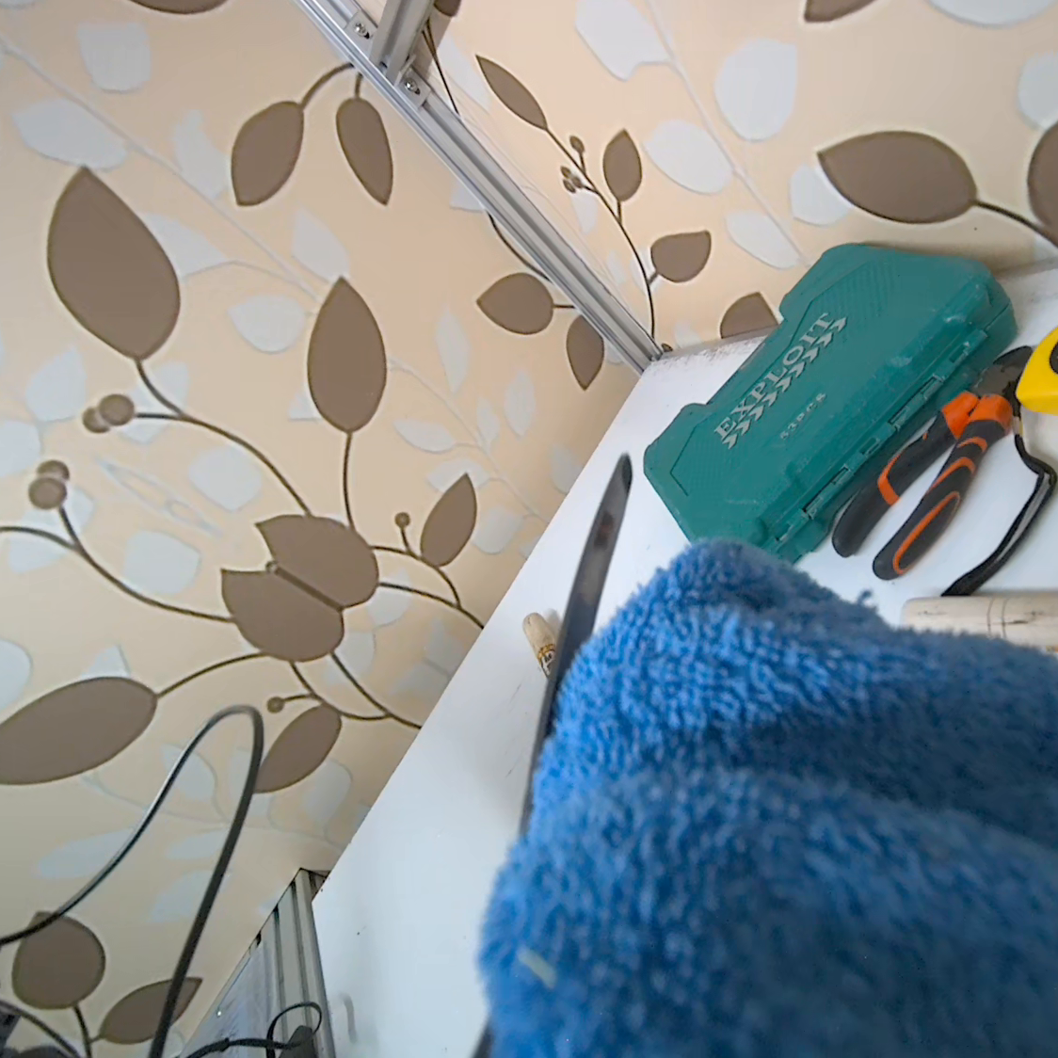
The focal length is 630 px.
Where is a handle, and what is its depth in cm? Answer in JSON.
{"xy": [993, 411], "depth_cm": 36.2}
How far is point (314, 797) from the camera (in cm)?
75.3
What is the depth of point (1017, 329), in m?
0.41
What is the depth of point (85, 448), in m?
0.61
